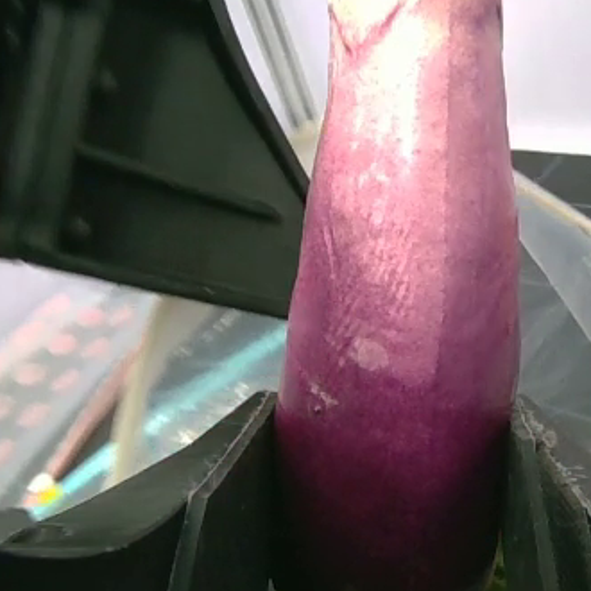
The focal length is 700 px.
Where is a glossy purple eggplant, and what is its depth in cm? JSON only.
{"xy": [402, 366], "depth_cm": 10.9}
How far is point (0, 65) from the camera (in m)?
0.133
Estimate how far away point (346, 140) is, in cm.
10.9
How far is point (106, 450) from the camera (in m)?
0.501
